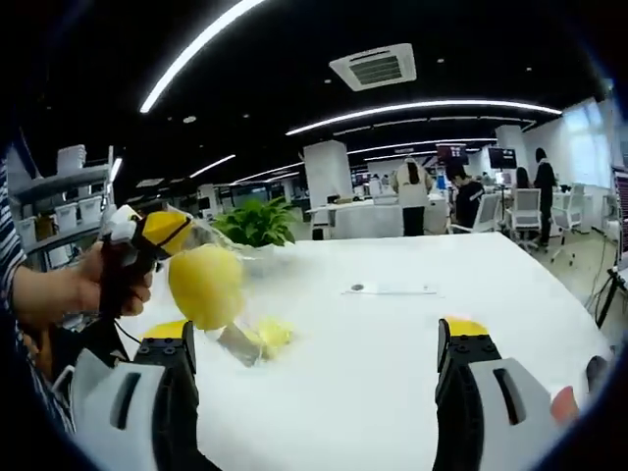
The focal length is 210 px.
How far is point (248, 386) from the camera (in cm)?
28.0
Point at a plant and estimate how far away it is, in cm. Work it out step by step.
Pixel: (258, 225)
Edge pixels: (253, 200), (255, 247)
Size in the image = sqrt((255 - 253)^2 + (247 - 200)^2) = 47 px
True size ≈ 18.5 cm
Depth = focal length * true size / size in the image = 210 * 18.5 / 47 = 82.7 cm
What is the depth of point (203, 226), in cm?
17.4
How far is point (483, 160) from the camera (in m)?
3.765
